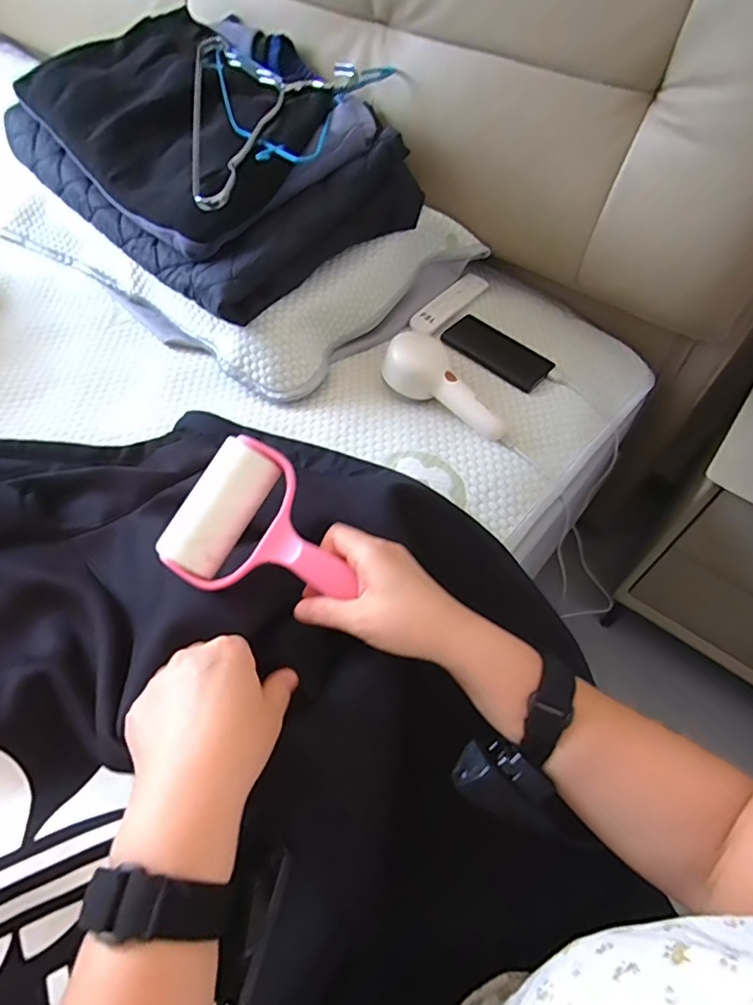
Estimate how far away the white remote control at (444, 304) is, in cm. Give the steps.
Edges: (416, 331), (483, 278)
Real size parallel to the image plane ≈ 12.3 cm
Size in pixels = √((483 - 416)² + (331 - 278)²) = 85 px
Focal length ≈ 550 px
Depth = focal length × real size / size in pixels = 550 × 12.3 / 85 = 79.6 cm
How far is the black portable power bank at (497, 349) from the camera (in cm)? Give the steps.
Edges: (450, 326), (543, 381)
Real size parallel to the image plane ≈ 14.6 cm
Size in pixels = √((543 - 450)² + (381 - 326)²) = 108 px
Depth = focal length × real size / size in pixels = 550 × 14.6 / 108 = 74.4 cm
